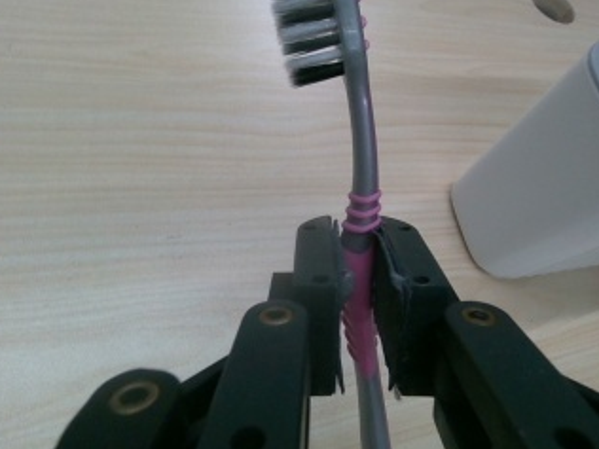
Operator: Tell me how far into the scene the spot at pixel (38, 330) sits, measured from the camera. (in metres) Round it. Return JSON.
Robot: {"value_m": 0.17}
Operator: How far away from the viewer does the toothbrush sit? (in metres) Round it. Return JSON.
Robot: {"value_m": 0.09}
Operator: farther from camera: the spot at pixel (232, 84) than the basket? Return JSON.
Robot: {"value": null}
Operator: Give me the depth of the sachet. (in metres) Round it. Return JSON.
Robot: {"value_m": null}
